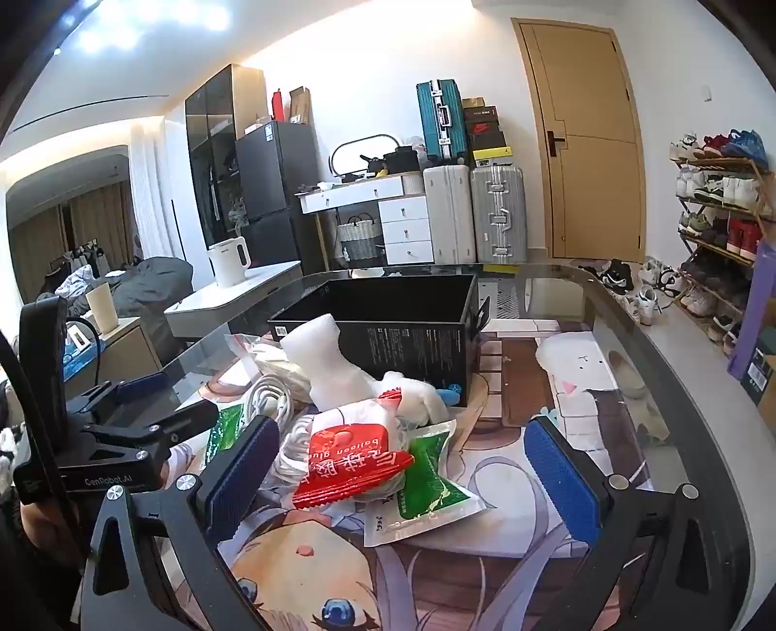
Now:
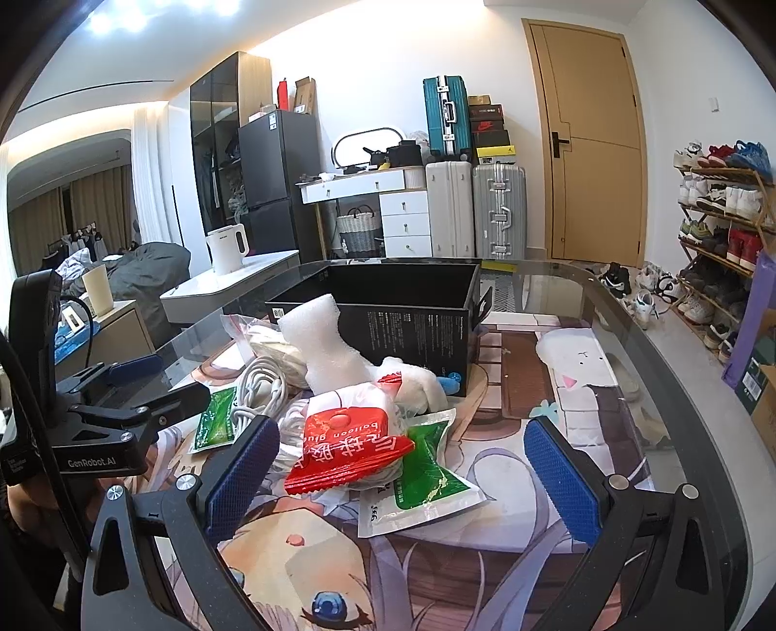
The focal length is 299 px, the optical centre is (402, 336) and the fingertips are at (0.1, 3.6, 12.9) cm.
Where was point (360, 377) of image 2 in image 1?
[362, 393]
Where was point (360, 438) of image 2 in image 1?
[362, 454]
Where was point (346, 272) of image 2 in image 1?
[346, 286]
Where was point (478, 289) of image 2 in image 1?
[476, 299]
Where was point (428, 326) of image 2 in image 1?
[427, 340]
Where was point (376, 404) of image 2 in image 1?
[377, 420]
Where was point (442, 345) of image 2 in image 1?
[441, 359]
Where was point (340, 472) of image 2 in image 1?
[344, 486]
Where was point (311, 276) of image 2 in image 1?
[312, 291]
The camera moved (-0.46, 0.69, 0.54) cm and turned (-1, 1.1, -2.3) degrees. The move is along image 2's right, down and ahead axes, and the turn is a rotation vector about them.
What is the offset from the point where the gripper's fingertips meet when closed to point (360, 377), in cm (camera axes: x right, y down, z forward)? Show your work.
In image 1: (362, 393)
Lens distortion: small
Corrected for the turn = (362, 393) rotated by (1, -1.1, 2.3) degrees = (354, 386)
Parallax in y = 386 - 377 = 9 px, too small to triangulate
Depth ~ 18.5 cm
Right of the camera = (x - centre x) * depth / focal length = (360 - 402) * 18.5 / 299 = -2.6 cm
Down from the camera = (y - centre y) * depth / focal length = (377 - 336) * 18.5 / 299 = 2.5 cm
From the fingertips = (right, down, depth) - fingertips = (-2.6, 2.5, 18.5) - (0.1, 3.6, 12.9) = (-2.7, -1.1, 5.6) cm
Between the fingers? no
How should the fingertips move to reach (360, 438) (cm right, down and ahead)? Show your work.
In image 1: (362, 454)
Lens distortion: small
Corrected for the turn = (362, 454) rotated by (1, -1.1, 2.3) degrees = (352, 447)
Parallax in y = 447 - 438 = 9 px, too small to triangulate
Depth ~ 12.1 cm
Right of the camera ~ -1.8 cm
Down from the camera ~ 4.3 cm
From the fingertips = (right, down, depth) - fingertips = (-1.8, 4.3, 12.1) - (0.1, 3.6, 12.9) = (-1.9, 0.7, -0.8) cm
Between the fingers? yes
